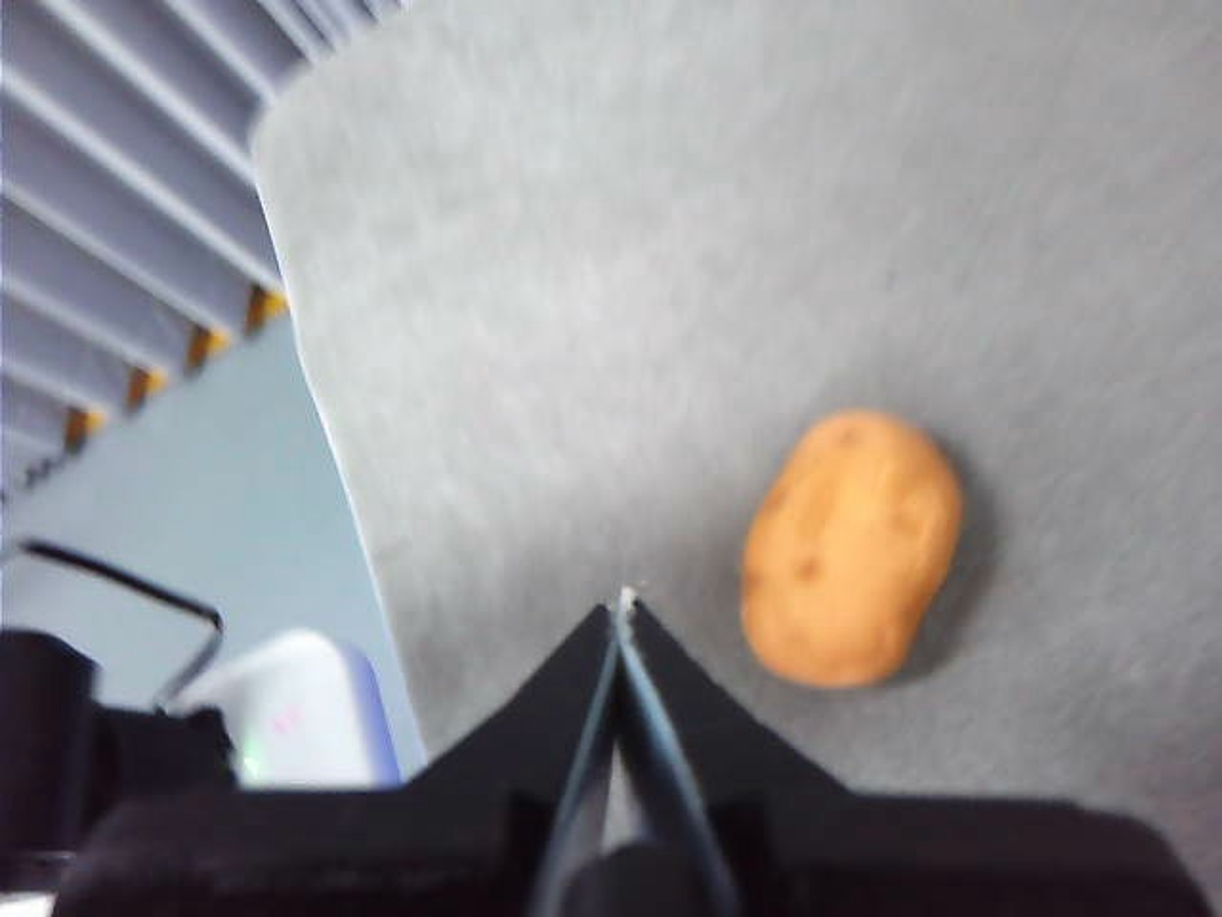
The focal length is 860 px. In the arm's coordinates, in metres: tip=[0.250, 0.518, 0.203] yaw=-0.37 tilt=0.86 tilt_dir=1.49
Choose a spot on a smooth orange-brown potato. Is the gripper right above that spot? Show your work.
Smooth orange-brown potato: pixel (854, 530)
Where the gripper would land: (787, 753)
Offset right in the image ≈ 0.032 m
Offset up in the image ≈ 0.056 m
Image right, in the arm's axes = (cos(yaw), sin(yaw)) = (cos(-0.37), sin(-0.37)) = (0.932, -0.362)
Image up, in the arm's axes = (-sin(yaw), cos(yaw)) = (0.362, 0.932)
Move = offset right × image right + offset up × image up = 0.032 × (0.932, -0.362) + 0.056 × (0.362, 0.932) = (0.050, 0.041) m
New position = tip + move = (0.250, 0.518) + (0.050, 0.041) = (0.300, 0.559) m
Distance to move = √(0.050² + 0.041²) = 0.065 m
Lined up (within 0.02 m)? 0.065 ≥ 0.02, so no
